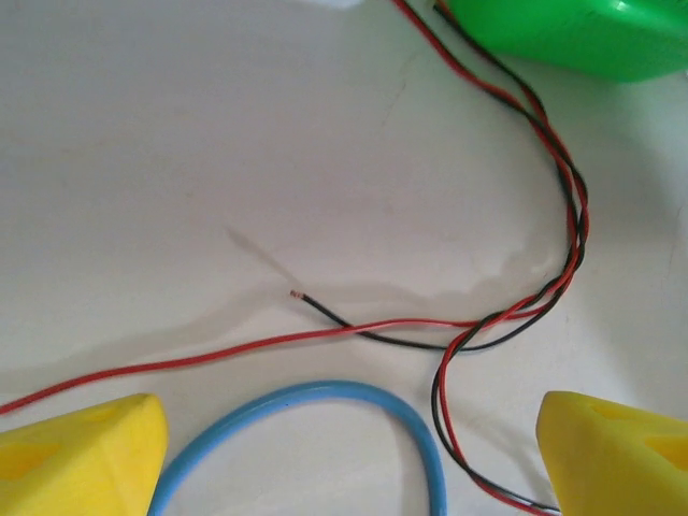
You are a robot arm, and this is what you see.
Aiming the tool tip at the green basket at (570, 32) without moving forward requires 4.8 inches to the right and 3.3 inches up.
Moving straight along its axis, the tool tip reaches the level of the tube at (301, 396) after 3.3 inches.
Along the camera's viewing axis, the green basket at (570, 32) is 9.1 inches out.
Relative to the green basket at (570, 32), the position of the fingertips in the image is lower.
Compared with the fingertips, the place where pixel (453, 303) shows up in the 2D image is higher.
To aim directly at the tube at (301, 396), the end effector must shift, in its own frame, down.
